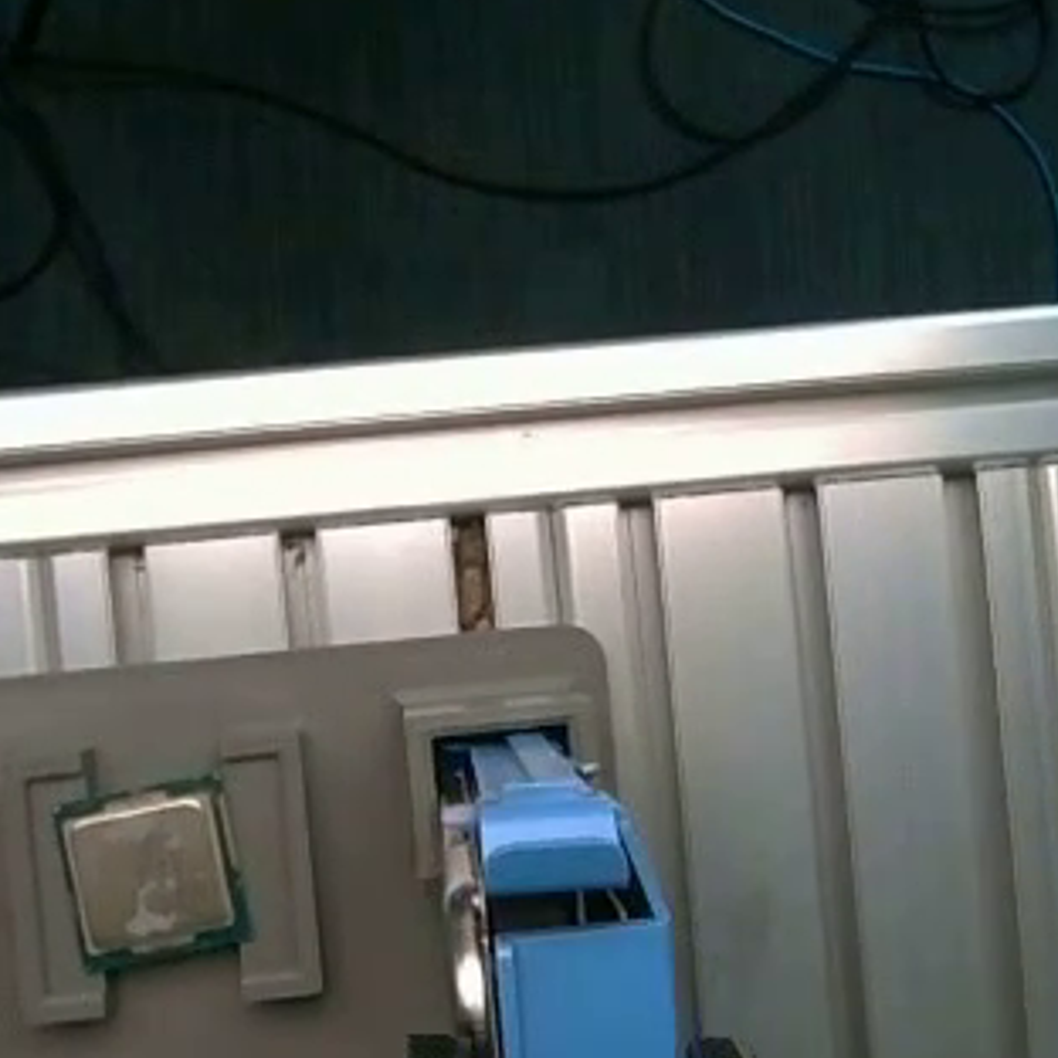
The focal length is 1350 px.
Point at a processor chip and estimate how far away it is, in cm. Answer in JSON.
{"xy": [147, 852], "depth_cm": 29.4}
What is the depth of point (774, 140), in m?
1.214
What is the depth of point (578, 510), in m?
0.323
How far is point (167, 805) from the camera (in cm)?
29.7
